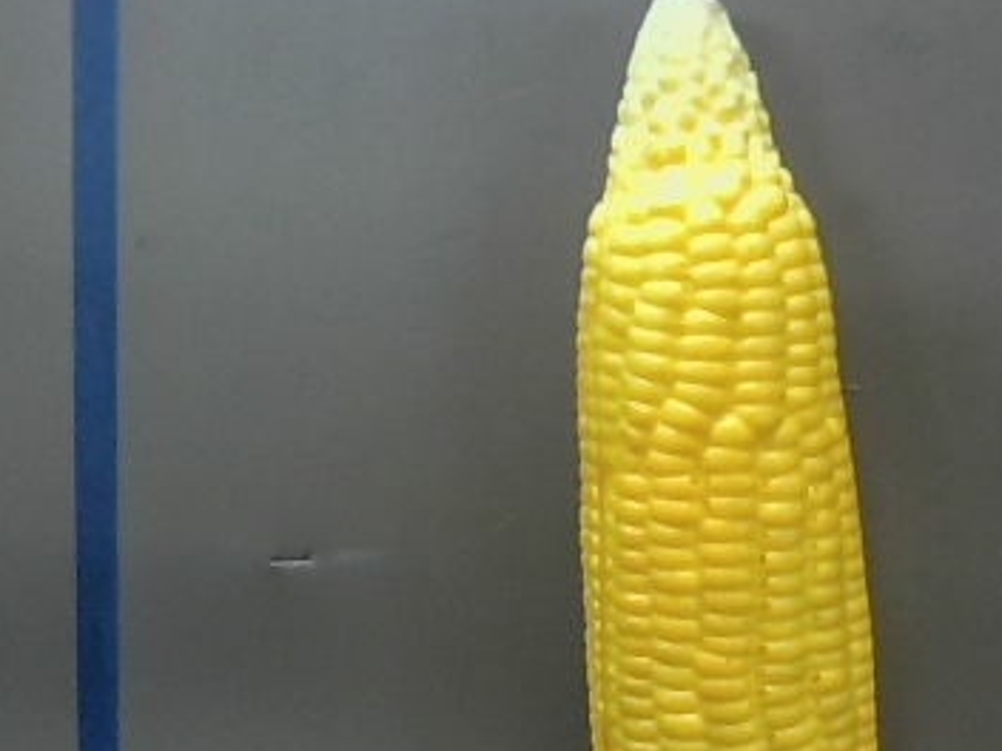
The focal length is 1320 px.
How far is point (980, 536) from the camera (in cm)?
24.2
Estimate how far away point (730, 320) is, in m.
0.204
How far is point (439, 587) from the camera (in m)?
0.267
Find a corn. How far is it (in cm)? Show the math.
Location: (721, 536)
Endpoints: (582, 530), (855, 514)
Apparent size = sqrt((855 - 582)^2 + (530 - 514)^2) = 273 px
Actual size: about 4.5 cm
Depth = focal length * actual size / apparent size = 1320 * 4.5 / 273 = 21.8 cm
